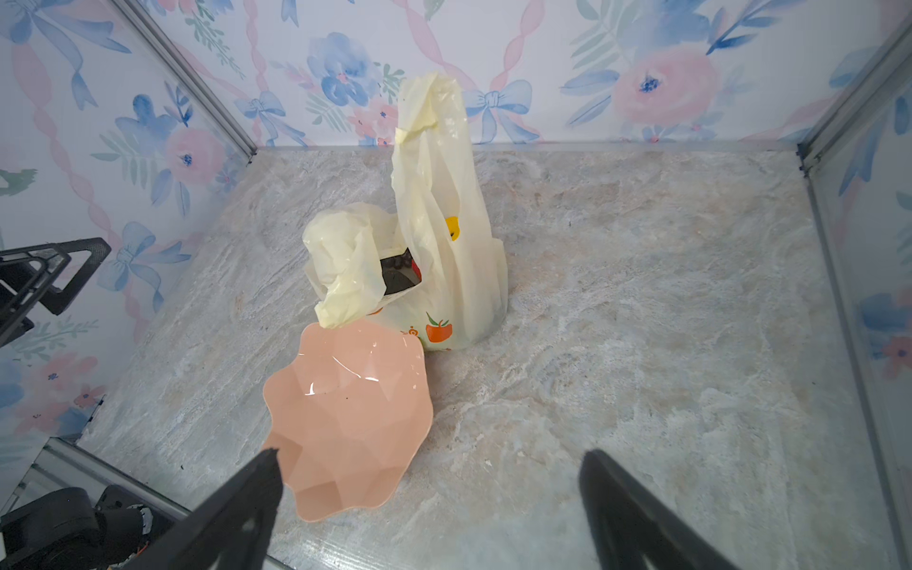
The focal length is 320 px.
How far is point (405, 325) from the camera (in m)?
0.43
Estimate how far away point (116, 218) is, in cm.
65.6
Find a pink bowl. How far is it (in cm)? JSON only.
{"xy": [349, 406], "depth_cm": 47.8}
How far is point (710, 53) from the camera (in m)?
0.47
